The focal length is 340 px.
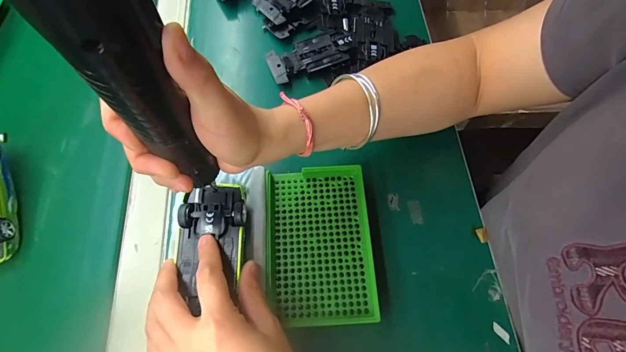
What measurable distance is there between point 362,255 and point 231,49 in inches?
11.37

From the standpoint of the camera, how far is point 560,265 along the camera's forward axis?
7.56 inches

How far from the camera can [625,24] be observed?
7.61 inches

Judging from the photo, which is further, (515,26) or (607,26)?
(515,26)

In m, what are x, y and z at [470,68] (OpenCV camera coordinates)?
(0.132, -0.090, 0.284)

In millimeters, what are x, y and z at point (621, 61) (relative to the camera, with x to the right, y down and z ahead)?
(183, -68, 200)

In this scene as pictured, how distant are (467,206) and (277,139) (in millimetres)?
208

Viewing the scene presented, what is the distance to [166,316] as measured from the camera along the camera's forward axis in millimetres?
218

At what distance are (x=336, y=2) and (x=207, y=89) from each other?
0.305 meters

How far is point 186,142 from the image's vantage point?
0.656 ft

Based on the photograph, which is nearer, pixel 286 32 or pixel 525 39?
pixel 525 39

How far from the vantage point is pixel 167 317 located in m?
0.218

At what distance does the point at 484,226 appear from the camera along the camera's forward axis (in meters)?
0.317

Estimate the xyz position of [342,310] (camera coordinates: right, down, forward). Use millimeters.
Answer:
(24, 112, 281)

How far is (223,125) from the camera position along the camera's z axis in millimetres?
189

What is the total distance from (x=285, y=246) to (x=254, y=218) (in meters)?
0.038

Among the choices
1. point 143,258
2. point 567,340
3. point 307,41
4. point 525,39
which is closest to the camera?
point 567,340

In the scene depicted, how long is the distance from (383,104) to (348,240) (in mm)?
123

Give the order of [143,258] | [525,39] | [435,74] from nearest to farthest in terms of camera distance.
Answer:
[525,39], [435,74], [143,258]

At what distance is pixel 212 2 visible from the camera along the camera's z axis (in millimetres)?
451

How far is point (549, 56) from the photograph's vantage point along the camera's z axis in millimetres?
233

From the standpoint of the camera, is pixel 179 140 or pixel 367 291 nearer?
pixel 179 140

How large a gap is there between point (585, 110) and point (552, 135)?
0.039 metres
